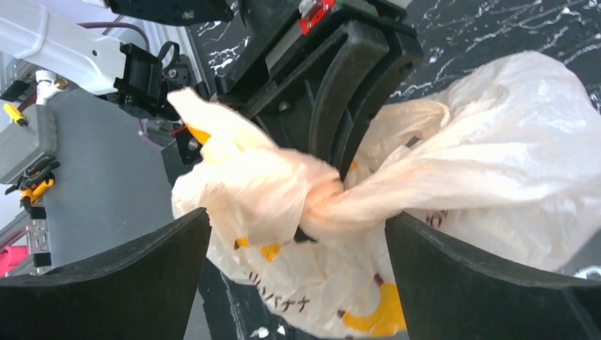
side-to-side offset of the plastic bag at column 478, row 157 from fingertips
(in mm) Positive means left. -82
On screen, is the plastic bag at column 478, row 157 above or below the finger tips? above
